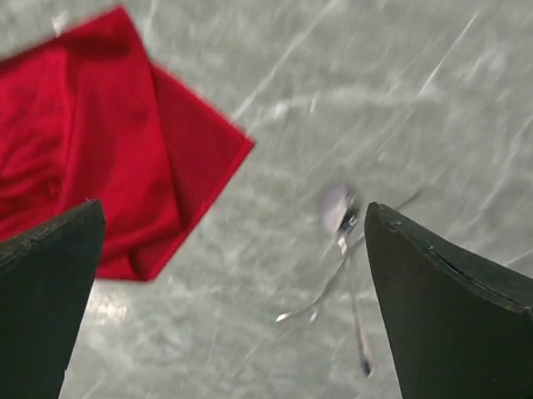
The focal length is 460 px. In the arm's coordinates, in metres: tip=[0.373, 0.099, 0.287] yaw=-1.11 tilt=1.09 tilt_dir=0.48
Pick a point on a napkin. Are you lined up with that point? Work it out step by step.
Napkin: pixel (73, 119)
Spot straight below the gripper: (259, 240)
Error right in the image ≈ -0.174 m
Error up in the image ≈ 0.111 m
Image right, in the arm's axes = (cos(yaw), sin(yaw)) = (cos(-1.11), sin(-1.11)) = (0.445, -0.896)
Image up, in the arm's axes = (-sin(yaw), cos(yaw)) = (0.896, 0.445)
Move = error right × image right + error up × image up = -0.174 × (0.445, -0.896) + 0.111 × (0.896, 0.445) = (0.022, 0.205) m
Goal = tip + move = (0.373, 0.099) + (0.022, 0.205) = (0.395, 0.304) m
Length of the move = √(0.022² + 0.205²) = 0.206 m
Lined up (within 0.02 m)? 0.206 ≥ 0.02, so no
